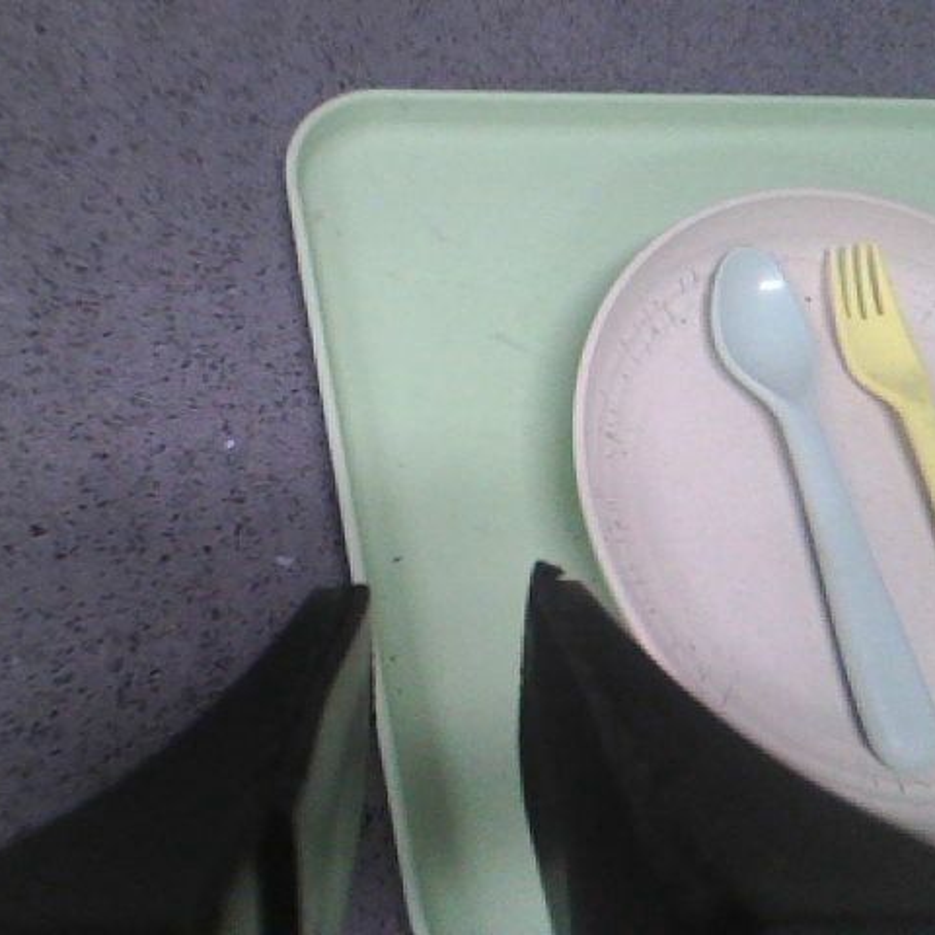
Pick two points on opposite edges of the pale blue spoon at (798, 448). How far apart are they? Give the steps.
Actual size ≈ 15.7 cm
Endpoints: (732, 252), (908, 771)
Size in pixels = √((908 - 732)² + (771 - 252)²) = 548 px
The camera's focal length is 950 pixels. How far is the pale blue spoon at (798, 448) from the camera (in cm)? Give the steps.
Distance from the camera = focal length × actual size / size in pixels = 950 × 15.7 / 548 = 27.2 cm
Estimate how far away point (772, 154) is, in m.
0.349
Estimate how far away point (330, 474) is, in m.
0.262
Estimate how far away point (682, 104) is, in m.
0.336
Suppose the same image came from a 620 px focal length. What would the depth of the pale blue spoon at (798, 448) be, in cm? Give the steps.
Distance from the camera = focal length × actual size / size in pixels = 620 × 15.7 / 548 = 17.8 cm
